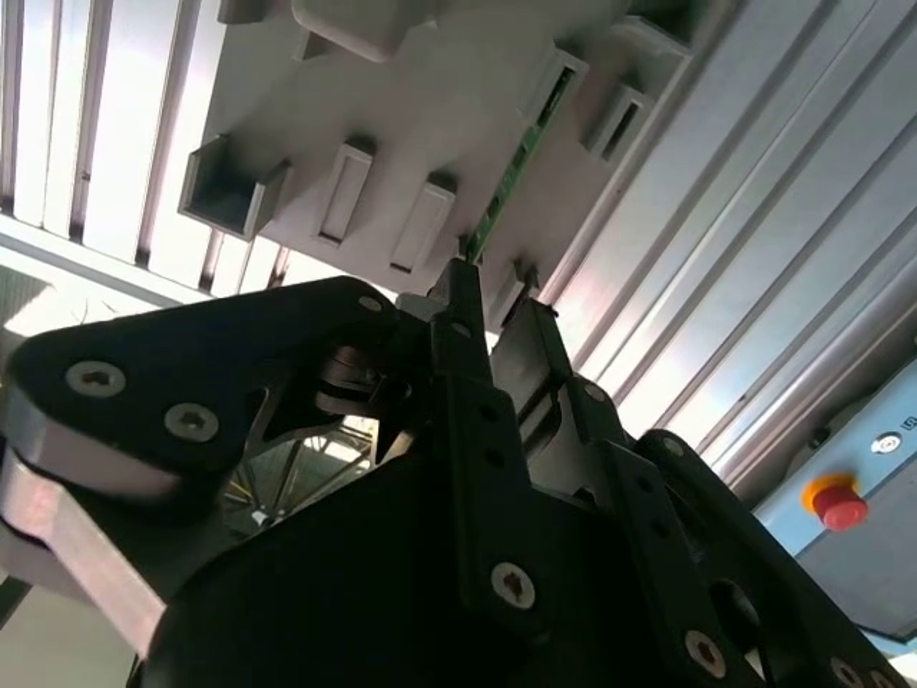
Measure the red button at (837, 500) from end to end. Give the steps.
True size ≈ 2.8 cm
Endpoints: (830, 485), (850, 526)
Apparent size = √((850 − 830)² + (526 − 485)²) = 46 px
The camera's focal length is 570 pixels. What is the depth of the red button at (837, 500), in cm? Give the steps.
Distance from the camera = focal length × true size ÷ apparent size = 570 × 2.8 ÷ 46 = 34.7 cm
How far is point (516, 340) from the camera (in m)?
0.15
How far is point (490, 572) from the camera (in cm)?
6.6
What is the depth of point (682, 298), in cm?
34.9
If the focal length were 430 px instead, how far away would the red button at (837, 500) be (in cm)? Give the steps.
Distance from the camera = focal length × true size ÷ apparent size = 430 × 2.8 ÷ 46 = 26.2 cm
